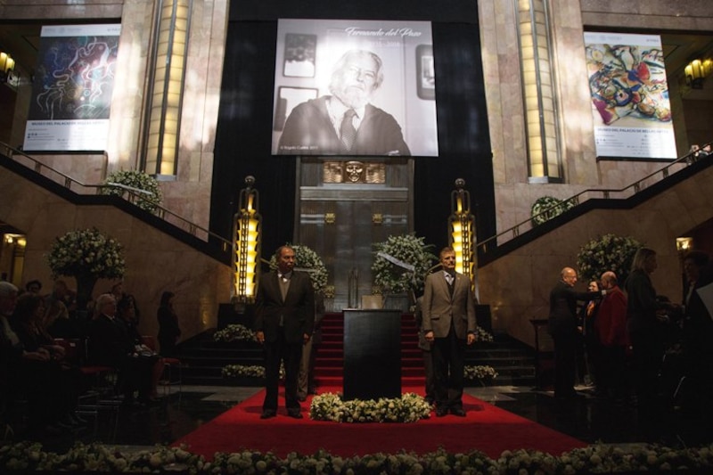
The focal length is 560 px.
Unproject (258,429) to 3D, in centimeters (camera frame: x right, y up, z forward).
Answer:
(-80, -156, 453)

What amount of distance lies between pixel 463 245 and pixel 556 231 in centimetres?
200

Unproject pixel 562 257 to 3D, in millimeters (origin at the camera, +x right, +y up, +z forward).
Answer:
(4235, -402, 11477)

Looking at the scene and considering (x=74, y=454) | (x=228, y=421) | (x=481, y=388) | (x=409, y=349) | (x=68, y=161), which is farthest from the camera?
(x=68, y=161)

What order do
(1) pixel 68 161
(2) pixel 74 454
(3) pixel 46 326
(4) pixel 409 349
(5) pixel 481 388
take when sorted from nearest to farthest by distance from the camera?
(2) pixel 74 454, (3) pixel 46 326, (5) pixel 481 388, (4) pixel 409 349, (1) pixel 68 161

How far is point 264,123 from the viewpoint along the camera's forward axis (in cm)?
1625

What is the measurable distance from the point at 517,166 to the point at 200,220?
9.09 meters

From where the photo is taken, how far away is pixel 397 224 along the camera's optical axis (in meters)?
16.3

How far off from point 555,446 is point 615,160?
1393cm

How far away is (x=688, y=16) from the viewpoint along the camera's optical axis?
688 inches

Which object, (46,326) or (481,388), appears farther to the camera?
(481,388)

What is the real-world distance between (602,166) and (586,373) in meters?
9.47

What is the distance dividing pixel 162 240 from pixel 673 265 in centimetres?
1036

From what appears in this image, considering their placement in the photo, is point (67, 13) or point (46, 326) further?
point (67, 13)

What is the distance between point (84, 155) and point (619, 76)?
15.7 meters

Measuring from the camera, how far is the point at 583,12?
1727 centimetres

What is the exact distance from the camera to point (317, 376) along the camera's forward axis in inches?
355

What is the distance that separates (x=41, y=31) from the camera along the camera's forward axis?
1695 centimetres

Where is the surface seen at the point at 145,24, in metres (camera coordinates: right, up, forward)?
(-6.33, 6.40, 16.80)

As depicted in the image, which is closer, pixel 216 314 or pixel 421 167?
pixel 216 314

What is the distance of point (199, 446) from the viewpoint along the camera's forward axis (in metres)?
3.87

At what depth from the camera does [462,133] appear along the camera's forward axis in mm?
16203

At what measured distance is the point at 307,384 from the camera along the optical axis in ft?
24.0
